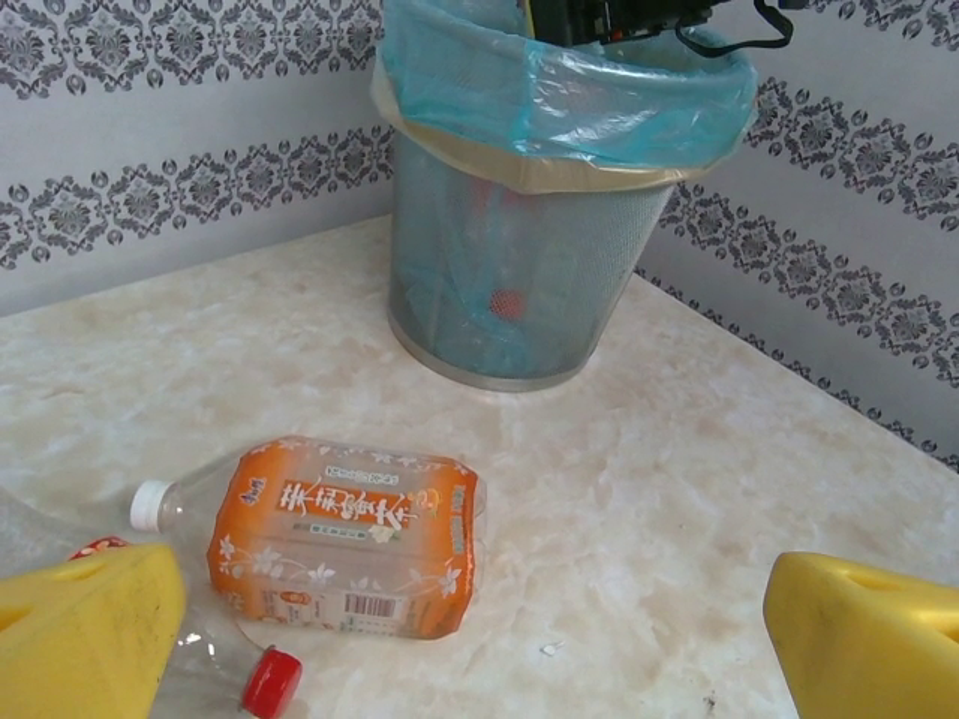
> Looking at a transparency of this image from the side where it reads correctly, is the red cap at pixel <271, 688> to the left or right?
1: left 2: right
1: left
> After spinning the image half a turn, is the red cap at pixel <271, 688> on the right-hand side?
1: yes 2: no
1: yes
